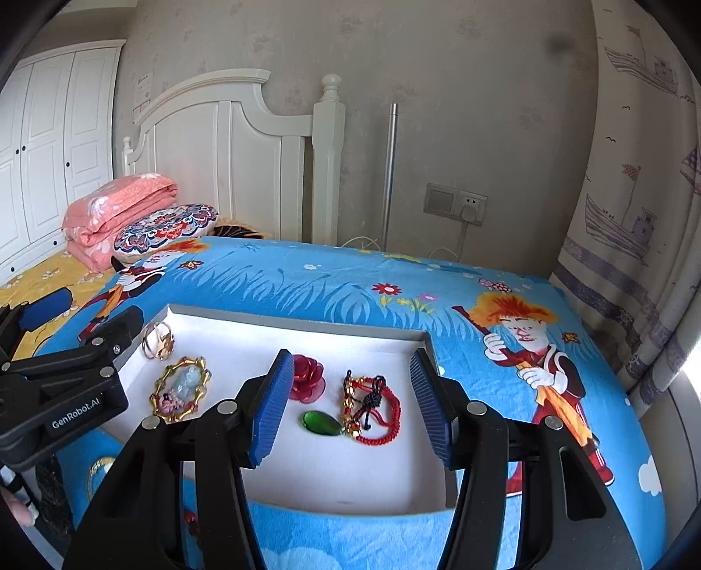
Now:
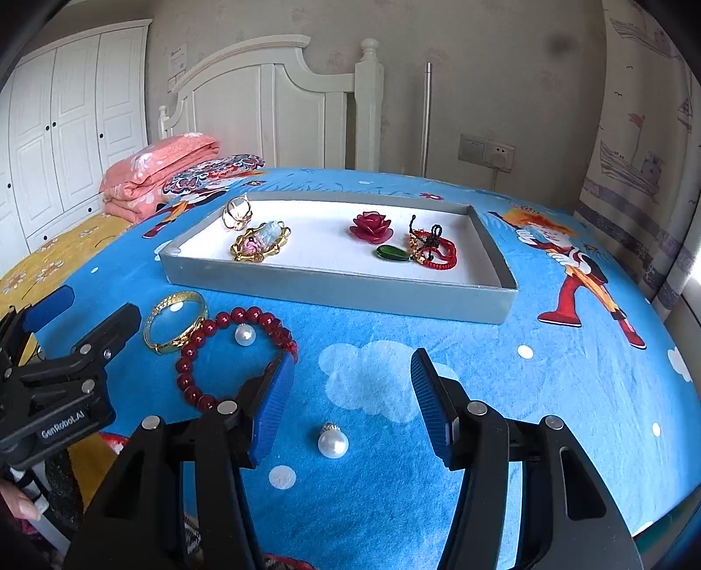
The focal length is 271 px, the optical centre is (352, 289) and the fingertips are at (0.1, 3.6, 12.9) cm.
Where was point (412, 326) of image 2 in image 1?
[335, 531]
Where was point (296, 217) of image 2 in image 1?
[220, 345]
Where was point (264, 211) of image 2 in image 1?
[187, 337]
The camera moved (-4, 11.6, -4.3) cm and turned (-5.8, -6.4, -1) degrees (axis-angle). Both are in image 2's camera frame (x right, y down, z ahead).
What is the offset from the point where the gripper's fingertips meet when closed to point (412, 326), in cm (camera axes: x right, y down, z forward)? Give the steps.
Match in image 1: (335, 531)
Lens distortion: too large to triangulate
Depth: about 18.0 cm
Right of the camera = (x - centre x) * depth / focal length = (412 - 352) * 18.0 / 271 = 4.0 cm
Down from the camera = (y - centre y) * depth / focal length = (326 - 289) * 18.0 / 271 = 2.5 cm
Offset = (right, down, depth) - fingertips = (4.0, 2.5, 18.0) - (0.1, 3.6, 12.9) = (3.9, -1.1, 5.1) cm
Would the fingertips close on that exact spot? no
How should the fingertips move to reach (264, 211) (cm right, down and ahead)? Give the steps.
Match in image 1: (187, 337)
Lens distortion: too large to triangulate
Depth: about 32.3 cm
Right of the camera: about -11.3 cm
Down from the camera: about -9.9 cm
Offset = (right, down, depth) - fingertips = (-11.3, -9.9, 32.3) - (0.1, 3.6, 12.9) = (-11.4, -13.5, 19.4) cm
Would the fingertips close on that exact spot? no
